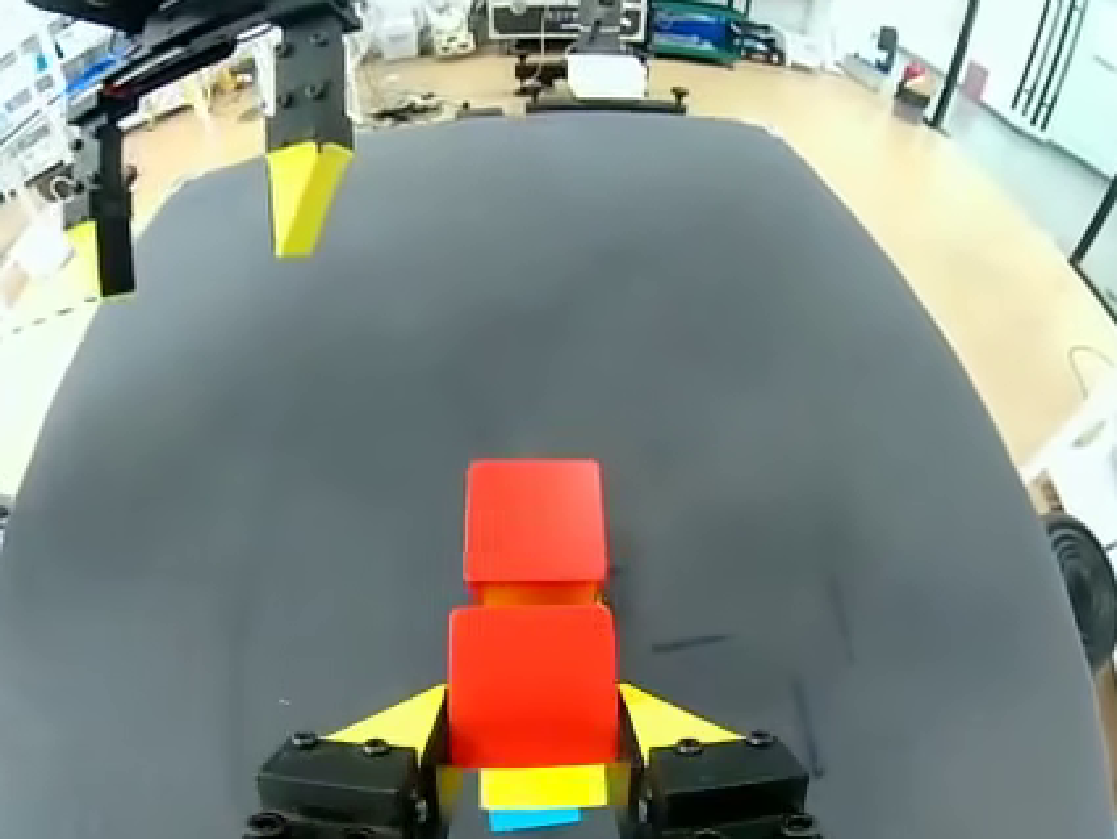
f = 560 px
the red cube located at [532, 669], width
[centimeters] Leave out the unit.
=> 3.0
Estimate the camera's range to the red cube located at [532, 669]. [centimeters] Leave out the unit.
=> 9.3
